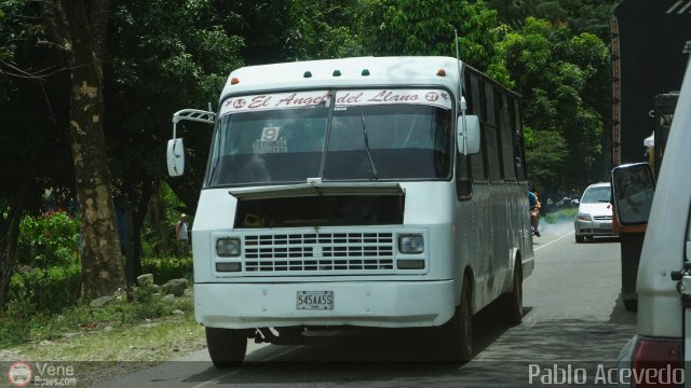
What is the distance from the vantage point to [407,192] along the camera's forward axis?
9805 millimetres

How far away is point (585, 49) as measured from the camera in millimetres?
55594

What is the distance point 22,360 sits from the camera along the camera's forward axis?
1175 centimetres

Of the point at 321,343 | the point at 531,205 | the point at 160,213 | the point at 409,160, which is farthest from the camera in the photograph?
the point at 160,213

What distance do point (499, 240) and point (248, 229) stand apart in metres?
3.89

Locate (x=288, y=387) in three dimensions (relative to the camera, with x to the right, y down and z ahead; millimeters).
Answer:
(-458, 1566, 9273)

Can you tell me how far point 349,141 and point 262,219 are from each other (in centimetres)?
104

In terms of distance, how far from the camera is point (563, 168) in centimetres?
5866

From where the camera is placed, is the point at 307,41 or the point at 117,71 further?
the point at 307,41

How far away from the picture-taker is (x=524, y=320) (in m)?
14.3

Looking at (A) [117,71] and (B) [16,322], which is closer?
(B) [16,322]

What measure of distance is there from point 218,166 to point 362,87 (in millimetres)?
1504

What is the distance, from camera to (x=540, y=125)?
54125mm

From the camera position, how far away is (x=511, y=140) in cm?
1457

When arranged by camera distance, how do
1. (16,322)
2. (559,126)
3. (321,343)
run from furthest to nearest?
(559,126)
(16,322)
(321,343)

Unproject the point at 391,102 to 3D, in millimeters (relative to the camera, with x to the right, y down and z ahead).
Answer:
(413, -822, 10336)

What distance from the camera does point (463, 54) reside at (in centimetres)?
3662

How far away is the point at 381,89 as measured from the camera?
10.4 m

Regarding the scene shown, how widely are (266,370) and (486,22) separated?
95.7 feet

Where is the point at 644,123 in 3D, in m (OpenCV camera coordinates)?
(3.49, -0.83, 13.41)

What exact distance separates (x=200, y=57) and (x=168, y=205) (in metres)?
21.1

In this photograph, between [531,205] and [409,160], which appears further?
[531,205]

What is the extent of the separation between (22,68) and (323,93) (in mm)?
12739
